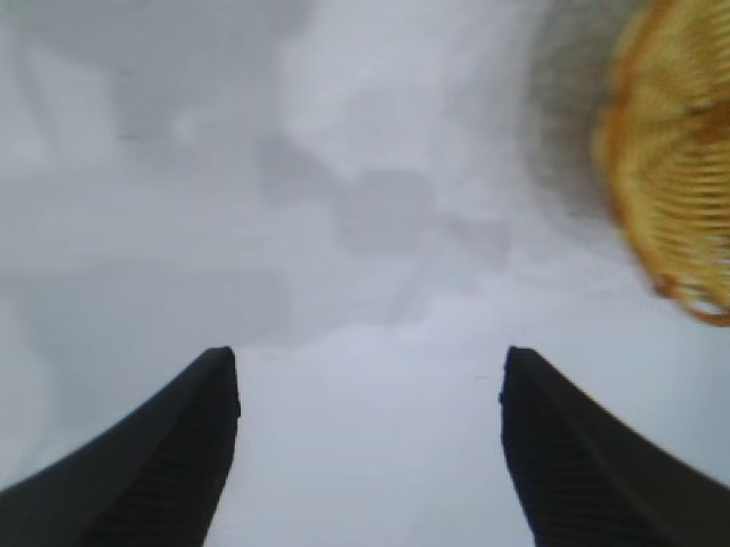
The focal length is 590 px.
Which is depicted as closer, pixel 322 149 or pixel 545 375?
pixel 545 375

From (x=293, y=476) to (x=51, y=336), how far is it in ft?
0.34

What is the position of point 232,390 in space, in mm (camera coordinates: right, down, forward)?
(-28, 26, 116)

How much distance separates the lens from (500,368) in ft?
0.74

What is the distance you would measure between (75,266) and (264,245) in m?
0.06

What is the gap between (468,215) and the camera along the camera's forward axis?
0.662 ft

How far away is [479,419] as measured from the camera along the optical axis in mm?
233

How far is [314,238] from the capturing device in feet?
0.65

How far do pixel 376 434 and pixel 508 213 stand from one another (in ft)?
0.32

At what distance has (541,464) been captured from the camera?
10.3 centimetres

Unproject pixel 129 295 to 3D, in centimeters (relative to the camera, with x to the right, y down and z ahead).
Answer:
(-8.1, 1.2, 19.7)

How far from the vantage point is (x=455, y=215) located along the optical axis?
7.92 inches

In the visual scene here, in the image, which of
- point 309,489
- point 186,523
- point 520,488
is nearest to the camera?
point 186,523

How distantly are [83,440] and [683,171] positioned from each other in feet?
0.73

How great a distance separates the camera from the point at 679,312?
0.23 m

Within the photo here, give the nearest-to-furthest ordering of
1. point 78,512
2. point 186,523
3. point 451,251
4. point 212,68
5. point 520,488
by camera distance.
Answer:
1. point 78,512
2. point 186,523
3. point 520,488
4. point 212,68
5. point 451,251

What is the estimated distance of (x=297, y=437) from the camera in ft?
0.74

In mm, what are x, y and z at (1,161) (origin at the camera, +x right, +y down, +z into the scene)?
(-110, -29, 176)

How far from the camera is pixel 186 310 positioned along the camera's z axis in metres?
0.20

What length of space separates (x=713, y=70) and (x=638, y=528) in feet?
0.48

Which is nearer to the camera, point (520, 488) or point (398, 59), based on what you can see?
point (520, 488)

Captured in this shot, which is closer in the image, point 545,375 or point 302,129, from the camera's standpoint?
point 545,375

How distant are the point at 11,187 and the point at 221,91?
70 millimetres
